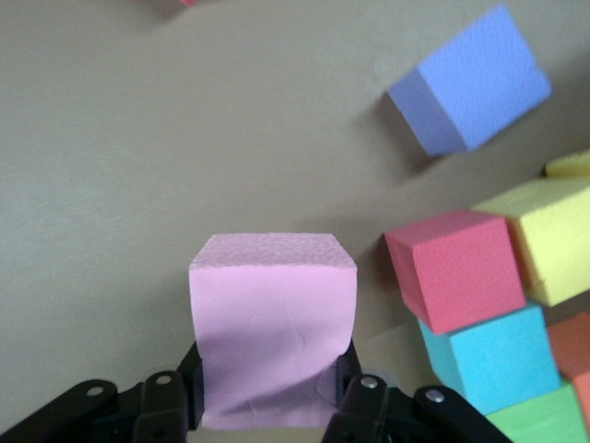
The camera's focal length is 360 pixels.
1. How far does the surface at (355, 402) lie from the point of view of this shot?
About 4.1 inches from the camera.
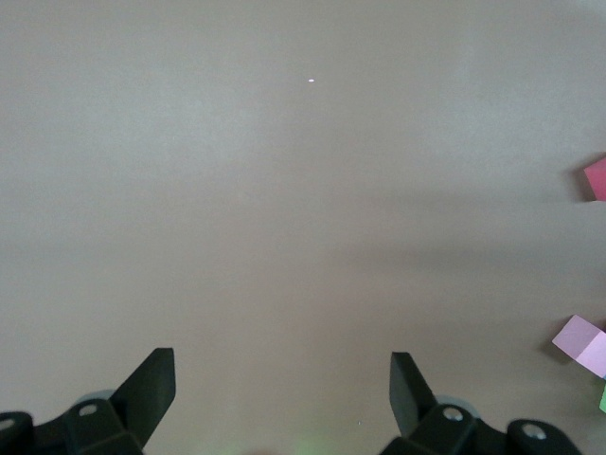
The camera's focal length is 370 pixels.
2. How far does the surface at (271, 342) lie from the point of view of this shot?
About 25.8 inches from the camera.
